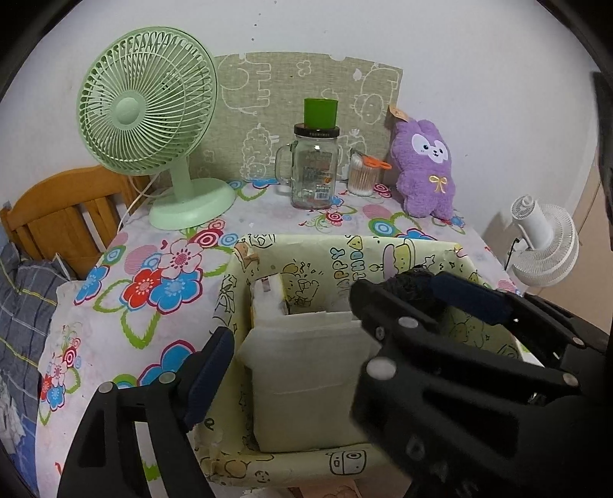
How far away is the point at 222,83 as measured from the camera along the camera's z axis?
1.089 ft

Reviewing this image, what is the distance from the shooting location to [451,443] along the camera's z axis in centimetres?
2.9

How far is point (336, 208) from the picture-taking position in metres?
0.40

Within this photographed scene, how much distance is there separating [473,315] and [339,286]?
0.11 meters

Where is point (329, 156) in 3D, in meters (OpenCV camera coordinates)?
(0.032, -0.175, 0.342)

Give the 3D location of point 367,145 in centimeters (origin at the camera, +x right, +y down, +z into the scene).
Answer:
(12.7, -26.6, 45.4)

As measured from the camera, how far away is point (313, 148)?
1.071ft

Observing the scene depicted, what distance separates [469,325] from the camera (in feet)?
0.52

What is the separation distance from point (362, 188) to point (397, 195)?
0.09m

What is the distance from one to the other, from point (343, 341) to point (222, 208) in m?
0.34

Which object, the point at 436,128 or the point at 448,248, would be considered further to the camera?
the point at 436,128

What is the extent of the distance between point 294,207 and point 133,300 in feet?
0.97

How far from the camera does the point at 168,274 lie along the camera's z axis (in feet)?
0.88

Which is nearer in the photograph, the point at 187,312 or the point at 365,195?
the point at 187,312

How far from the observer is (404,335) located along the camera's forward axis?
0.07 m

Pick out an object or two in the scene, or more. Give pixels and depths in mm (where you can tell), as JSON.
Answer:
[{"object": "mint-green desk fan", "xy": [148, 115], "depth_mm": 182}, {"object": "wooden headboard", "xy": [58, 215]}, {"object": "glass mug jar", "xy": [312, 172]}, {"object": "white fan", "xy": [544, 241]}]

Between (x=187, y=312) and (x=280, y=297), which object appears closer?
(x=280, y=297)

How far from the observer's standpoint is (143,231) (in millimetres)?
335
